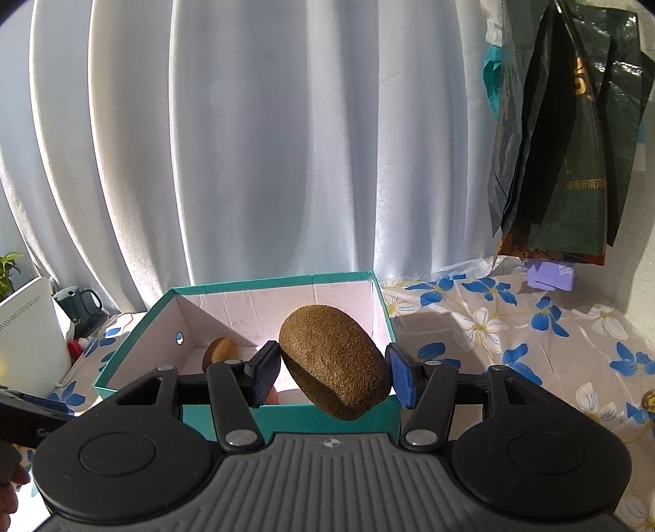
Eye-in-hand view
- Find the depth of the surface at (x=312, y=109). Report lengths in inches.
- approximately 17.2 in
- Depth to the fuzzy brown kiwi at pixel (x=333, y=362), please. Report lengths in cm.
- approximately 12.2 cm
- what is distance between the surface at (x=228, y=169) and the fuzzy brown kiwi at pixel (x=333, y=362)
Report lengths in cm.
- approximately 42.2 cm
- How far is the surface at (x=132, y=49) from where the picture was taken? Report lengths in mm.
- approximately 317 mm
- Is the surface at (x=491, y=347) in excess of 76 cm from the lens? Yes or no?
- no
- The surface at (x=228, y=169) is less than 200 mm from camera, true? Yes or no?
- no
